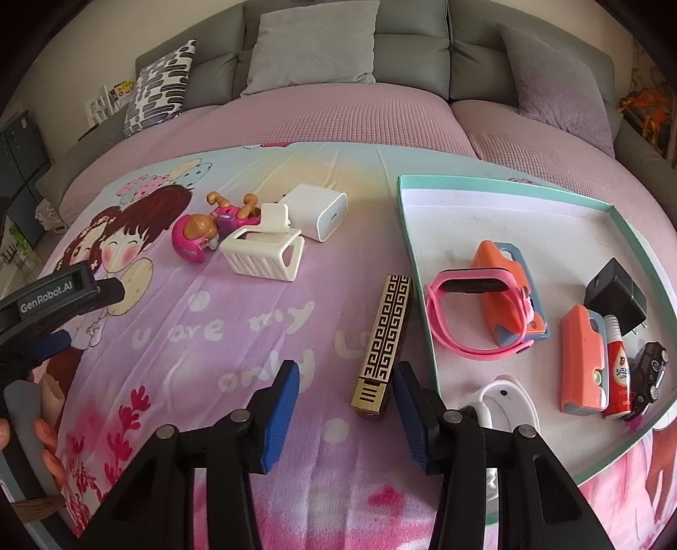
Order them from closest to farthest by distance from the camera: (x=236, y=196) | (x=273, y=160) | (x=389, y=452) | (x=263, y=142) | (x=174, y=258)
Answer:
(x=389, y=452) → (x=174, y=258) → (x=236, y=196) → (x=273, y=160) → (x=263, y=142)

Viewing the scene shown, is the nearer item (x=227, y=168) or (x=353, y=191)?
(x=353, y=191)

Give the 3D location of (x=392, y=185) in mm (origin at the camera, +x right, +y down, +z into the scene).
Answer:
(47, -108, 227)

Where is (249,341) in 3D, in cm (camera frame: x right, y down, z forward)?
(-5.8, 2.7, 15.4)

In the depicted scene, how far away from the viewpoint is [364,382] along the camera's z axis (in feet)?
0.393

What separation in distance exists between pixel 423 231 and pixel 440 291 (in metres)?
0.066

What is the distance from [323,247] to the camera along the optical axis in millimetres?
190

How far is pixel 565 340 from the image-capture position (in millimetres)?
121

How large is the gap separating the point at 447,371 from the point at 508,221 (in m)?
0.154

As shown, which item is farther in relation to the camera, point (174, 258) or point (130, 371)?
point (174, 258)

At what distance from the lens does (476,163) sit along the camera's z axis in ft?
0.846

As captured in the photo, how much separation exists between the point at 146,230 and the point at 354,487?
0.307 metres

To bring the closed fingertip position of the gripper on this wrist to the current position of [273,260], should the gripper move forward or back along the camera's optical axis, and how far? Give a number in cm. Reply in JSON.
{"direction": "forward", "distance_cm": 2.8}

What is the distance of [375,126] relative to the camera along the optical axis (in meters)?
0.343

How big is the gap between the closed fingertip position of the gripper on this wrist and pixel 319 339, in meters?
0.030

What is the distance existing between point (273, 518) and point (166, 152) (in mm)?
636

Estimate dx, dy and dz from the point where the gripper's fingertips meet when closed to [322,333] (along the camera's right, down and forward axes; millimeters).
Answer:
(-14, -16, 24)

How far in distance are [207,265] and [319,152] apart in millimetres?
190

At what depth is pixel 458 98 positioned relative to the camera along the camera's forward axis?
0.594 meters

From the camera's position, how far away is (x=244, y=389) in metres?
0.137

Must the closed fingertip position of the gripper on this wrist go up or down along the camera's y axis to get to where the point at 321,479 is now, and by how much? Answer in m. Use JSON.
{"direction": "down", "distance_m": 0.054}

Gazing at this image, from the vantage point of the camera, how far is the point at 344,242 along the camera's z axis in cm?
19.2

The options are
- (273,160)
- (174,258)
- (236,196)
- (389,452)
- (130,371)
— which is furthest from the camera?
(273,160)

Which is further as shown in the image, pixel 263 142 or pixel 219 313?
pixel 263 142

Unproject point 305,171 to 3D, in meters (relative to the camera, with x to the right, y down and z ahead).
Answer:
(-0.040, -0.135, 0.250)

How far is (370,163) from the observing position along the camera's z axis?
0.252 meters

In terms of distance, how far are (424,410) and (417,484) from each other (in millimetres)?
61
